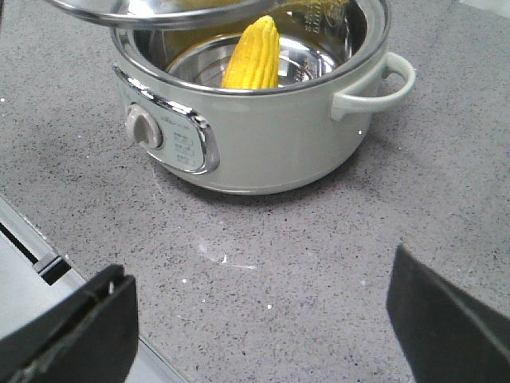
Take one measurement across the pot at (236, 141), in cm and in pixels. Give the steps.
Real size ≈ 22.5 cm
Edge pixels: (126, 120), (414, 75)
Apparent size = √((414 − 126)² + (120 − 75)²) = 291 px
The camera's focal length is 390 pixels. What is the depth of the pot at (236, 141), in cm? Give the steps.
Distance from the camera = focal length × real size / apparent size = 390 × 22.5 / 291 = 30.2 cm
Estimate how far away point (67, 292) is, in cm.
32.6
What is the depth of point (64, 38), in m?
0.56
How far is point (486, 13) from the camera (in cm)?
58.7
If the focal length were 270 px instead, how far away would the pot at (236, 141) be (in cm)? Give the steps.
Distance from the camera = focal length × real size / apparent size = 270 × 22.5 / 291 = 20.9 cm
